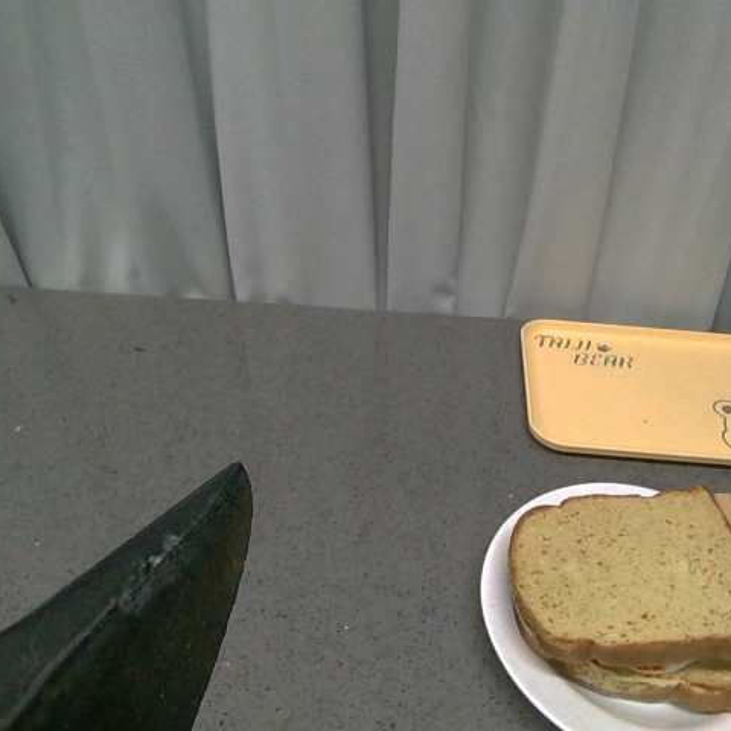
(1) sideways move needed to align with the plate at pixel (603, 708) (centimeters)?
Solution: 7.9 cm to the right
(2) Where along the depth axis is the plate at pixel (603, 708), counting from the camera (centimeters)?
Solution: 33.9 cm
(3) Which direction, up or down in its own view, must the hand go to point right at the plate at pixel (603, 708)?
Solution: down
